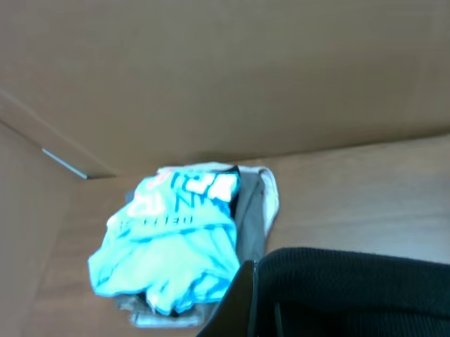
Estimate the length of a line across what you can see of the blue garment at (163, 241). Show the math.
Real span ≈ 19.9 cm
Opposite edges: (163, 313), (164, 171)
Span in the image = √((164 - 163)² + (313 - 171)²) = 142 px
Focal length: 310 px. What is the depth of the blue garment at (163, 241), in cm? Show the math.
Depth = focal length × real span / span in the image = 310 × 19.9 / 142 = 43.4 cm
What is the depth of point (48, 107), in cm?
53.2
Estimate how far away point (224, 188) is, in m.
0.45
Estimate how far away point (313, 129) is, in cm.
60.2
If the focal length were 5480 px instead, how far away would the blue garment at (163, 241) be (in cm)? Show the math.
Depth = focal length × real span / span in the image = 5480 × 19.9 / 142 = 768.0 cm
